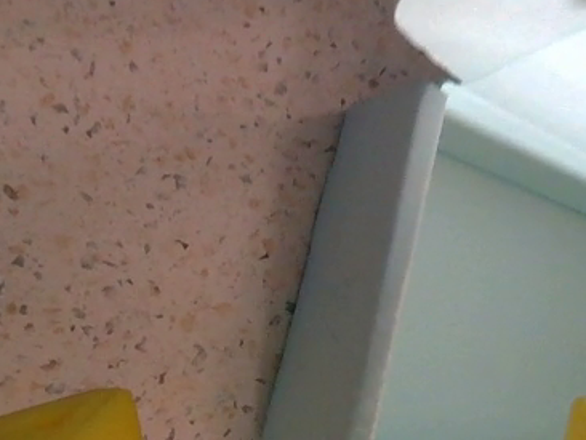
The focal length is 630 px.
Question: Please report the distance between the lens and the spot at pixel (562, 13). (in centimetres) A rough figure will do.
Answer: It's about 10 cm away.

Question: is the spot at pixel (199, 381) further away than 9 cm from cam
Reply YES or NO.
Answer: YES

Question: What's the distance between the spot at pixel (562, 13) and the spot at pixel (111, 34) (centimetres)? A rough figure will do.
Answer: The distance is about 10 cm.

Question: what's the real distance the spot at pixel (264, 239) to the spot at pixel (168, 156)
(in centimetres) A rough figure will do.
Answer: Somewhere around 3 cm.

